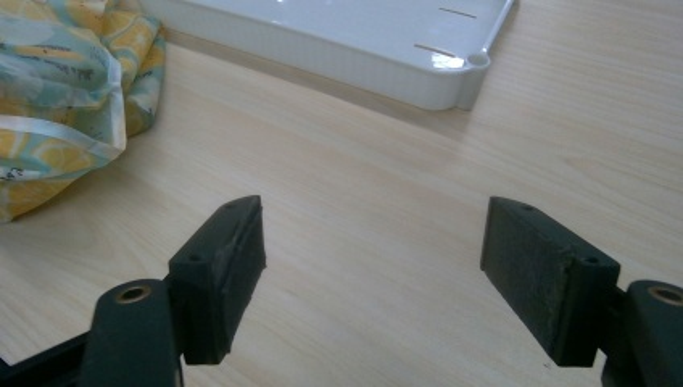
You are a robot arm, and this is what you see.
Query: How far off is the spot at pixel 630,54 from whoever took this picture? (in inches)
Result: About 11.1in
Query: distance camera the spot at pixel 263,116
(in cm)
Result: About 25.4cm
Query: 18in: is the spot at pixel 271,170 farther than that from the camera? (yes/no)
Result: No
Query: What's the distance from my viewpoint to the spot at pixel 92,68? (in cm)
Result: About 21.1cm
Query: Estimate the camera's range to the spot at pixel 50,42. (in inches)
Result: About 8.2in
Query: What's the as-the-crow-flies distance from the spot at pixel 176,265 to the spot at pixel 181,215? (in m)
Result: About 0.158m
